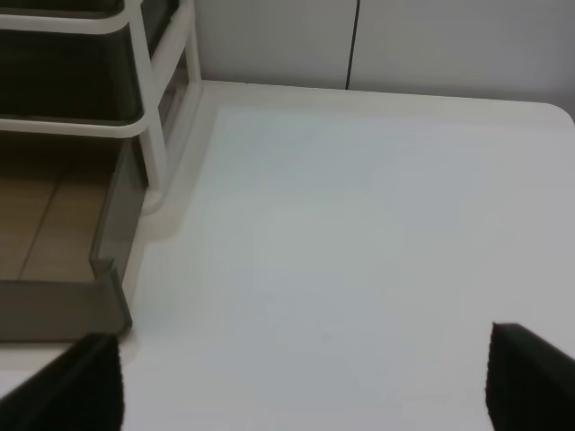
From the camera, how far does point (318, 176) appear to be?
55.2 cm

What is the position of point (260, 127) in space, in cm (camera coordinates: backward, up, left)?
(-60.0, 9.7, 3.1)

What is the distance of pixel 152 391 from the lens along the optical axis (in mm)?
388

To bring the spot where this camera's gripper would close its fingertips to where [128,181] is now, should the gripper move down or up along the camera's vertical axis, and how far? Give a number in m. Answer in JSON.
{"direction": "up", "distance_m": 0.058}

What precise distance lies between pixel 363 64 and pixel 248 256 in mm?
316

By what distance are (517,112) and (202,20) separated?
1.251 feet

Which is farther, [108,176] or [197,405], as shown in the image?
[108,176]

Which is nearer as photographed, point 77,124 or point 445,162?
point 77,124

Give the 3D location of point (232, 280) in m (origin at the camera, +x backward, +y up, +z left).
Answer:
(-0.457, -0.054, 0.048)

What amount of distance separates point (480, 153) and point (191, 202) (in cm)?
31.2

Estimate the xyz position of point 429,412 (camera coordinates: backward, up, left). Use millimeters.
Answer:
(-389, -139, -98)

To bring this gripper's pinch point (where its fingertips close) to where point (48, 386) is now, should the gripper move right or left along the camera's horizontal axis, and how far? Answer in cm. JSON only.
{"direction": "left", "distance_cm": 4.3}

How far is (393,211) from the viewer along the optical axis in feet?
1.72

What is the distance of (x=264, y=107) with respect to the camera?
0.63 metres

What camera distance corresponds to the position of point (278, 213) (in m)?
0.51

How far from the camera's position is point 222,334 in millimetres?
422

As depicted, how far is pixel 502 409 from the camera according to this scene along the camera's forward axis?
11.2cm

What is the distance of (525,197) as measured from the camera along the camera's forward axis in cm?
54.8

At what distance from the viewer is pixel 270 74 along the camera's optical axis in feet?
2.23

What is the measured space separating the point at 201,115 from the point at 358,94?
189 millimetres

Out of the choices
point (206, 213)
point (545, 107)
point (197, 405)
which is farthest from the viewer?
point (545, 107)

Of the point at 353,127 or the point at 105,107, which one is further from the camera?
the point at 353,127

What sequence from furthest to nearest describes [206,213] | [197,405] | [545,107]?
[545,107] > [206,213] > [197,405]

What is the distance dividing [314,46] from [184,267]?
0.33 metres

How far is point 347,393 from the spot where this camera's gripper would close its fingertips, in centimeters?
29.4

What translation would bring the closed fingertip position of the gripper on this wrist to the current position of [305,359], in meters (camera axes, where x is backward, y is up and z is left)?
(-0.291, -0.078, -0.010)

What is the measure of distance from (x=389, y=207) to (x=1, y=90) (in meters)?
0.34
